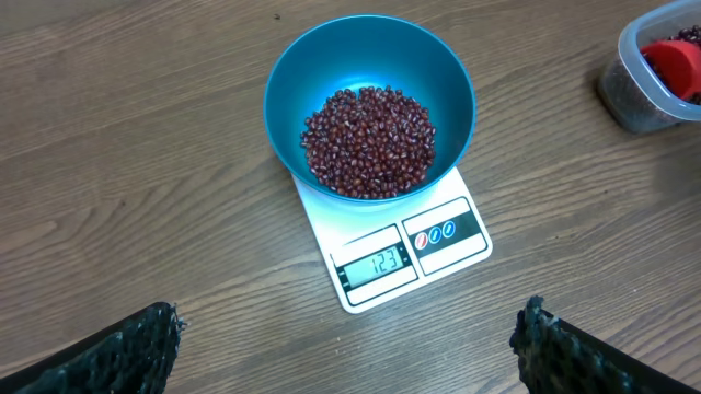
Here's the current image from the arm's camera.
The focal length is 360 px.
Does the end effector need a leftward or rightward shift to align with the scale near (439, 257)? Answer in a sentence.

With respect to the fingers, the scale is located on the right.

Relative to the gripper, how far over to the left or right is the blue bowl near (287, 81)? No need to be exact. Answer in a sentence.

I need to move sideways to line up with the blue bowl, and the move is 55mm left.

Determine the axial distance between the fingertips and the beans. No need to be exact. Answer in a sentence.

Along the gripper's pointing direction, the beans lie ahead of the fingertips by 244mm.

Determine the axial distance between the fingertips and the blue bowl. No need to be exact. Answer in a sentence.

The gripper's remaining advance to be level with the blue bowl is 245mm.

